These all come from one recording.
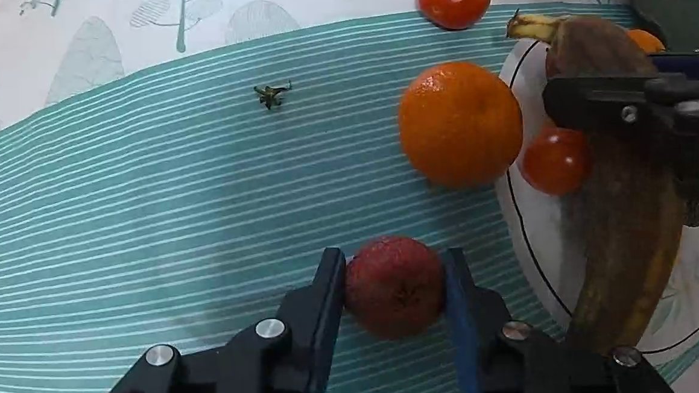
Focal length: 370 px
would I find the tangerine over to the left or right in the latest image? right
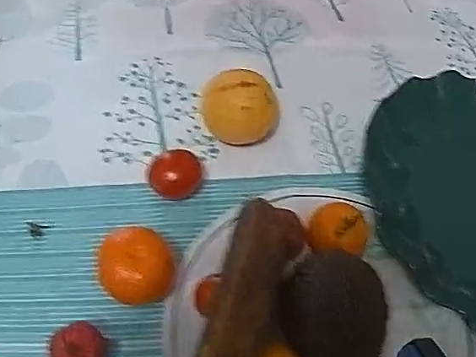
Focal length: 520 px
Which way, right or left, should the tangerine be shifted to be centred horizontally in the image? right
